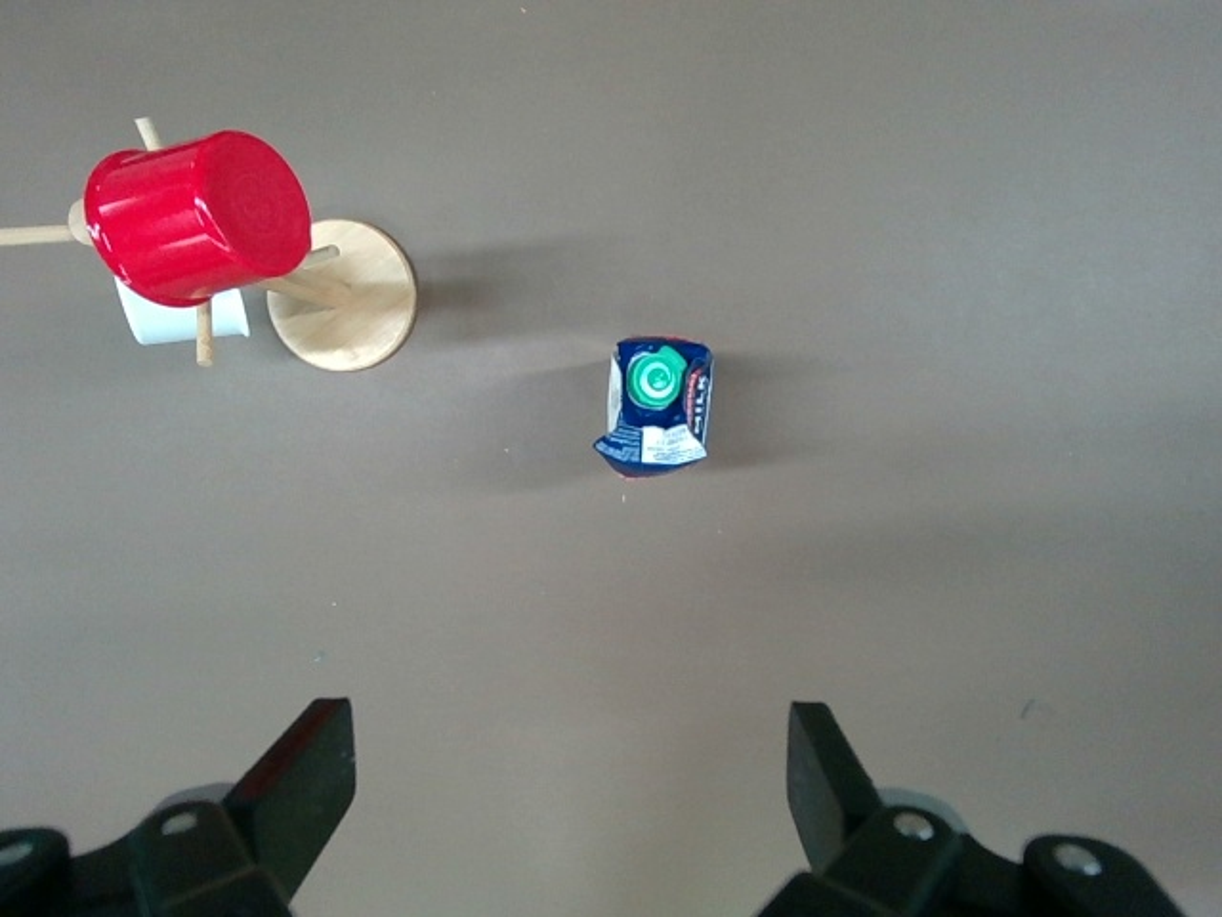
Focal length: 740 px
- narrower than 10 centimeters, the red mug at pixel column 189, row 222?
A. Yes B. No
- A. Yes
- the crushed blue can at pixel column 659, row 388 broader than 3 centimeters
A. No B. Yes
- B. Yes
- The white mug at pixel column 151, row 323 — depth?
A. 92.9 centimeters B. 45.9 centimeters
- B. 45.9 centimeters
